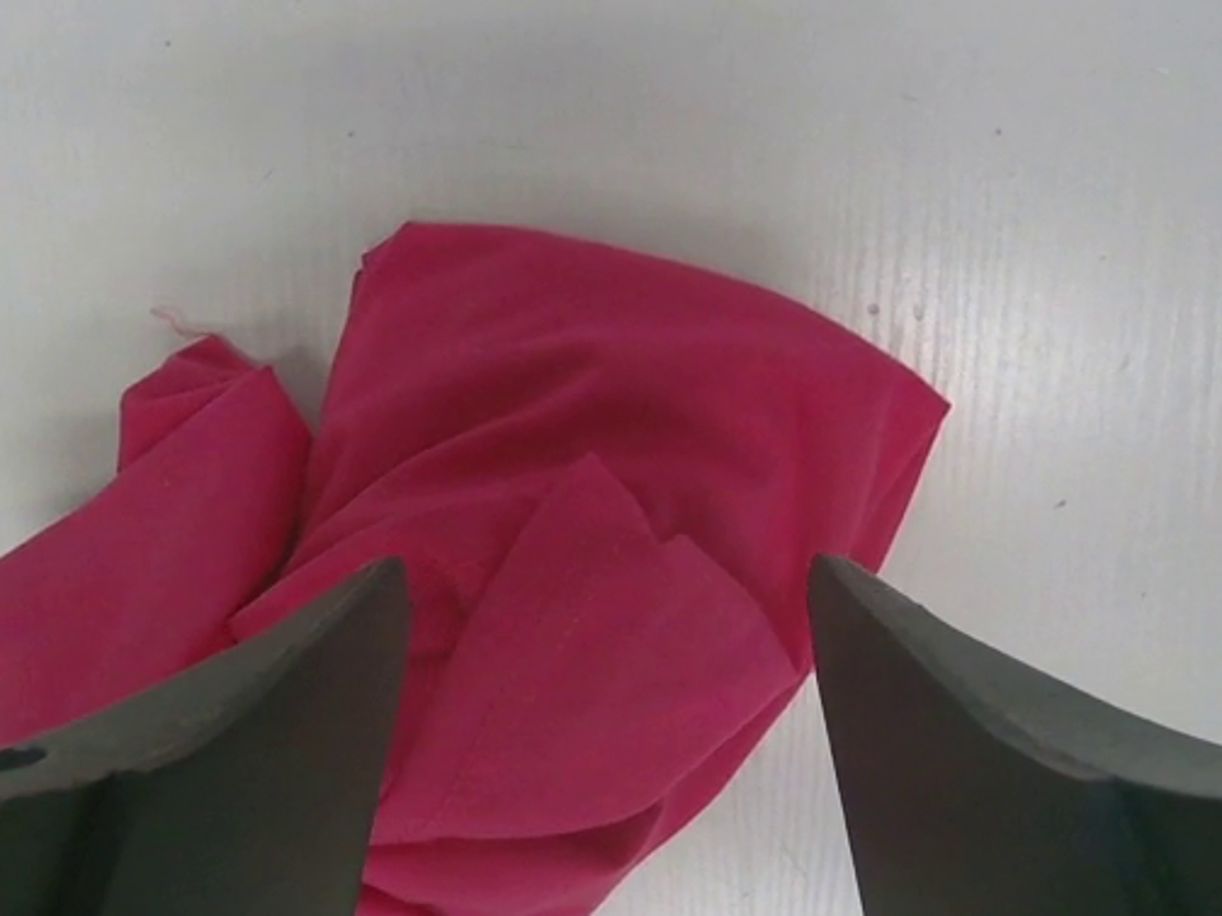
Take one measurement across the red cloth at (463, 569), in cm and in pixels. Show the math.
True size ≈ 18.5 cm
Edges: (166, 365), (741, 760)
Size in the image = √((741 − 166)² + (760 − 365)²) = 698 px
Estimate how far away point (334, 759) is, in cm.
11.1
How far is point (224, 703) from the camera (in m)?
0.088
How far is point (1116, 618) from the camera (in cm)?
26.2
